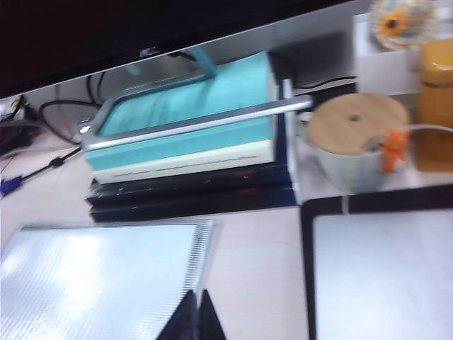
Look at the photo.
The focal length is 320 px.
how much do we shift the wrist sideways to center the fingers on the lidded mug at (350,141)
[cm]
Answer:
Right: 12.8cm
How far to go forward till I'm level with the lidded mug at (350,141) in cm?
Answer:
23.9cm
